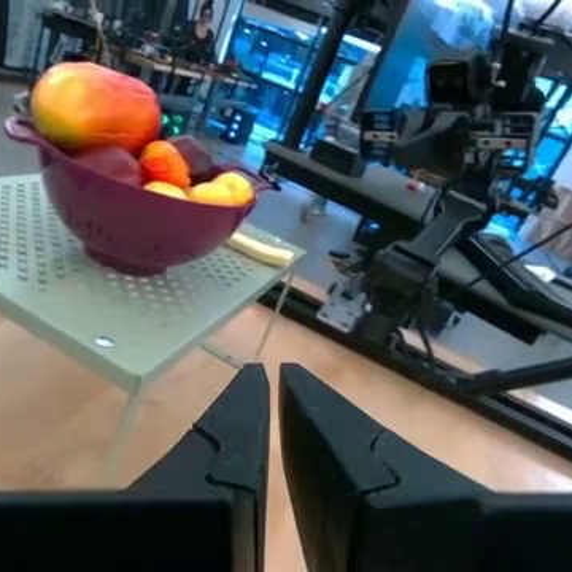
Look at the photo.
**Question:** To remove the fruit at <96, 108> from the shot by discarding one half, left or right, which half goes?
**Answer:** left

**Question:** To bring the bowl at <145, 231> to the middle of the view, should the image content be dragged right or left?
**Answer:** right

**Question:** Which way, right or left, should you tell someone standing behind the camera and facing the same way to turn so the fruit at <96, 108> is straight ahead?
**Answer:** left

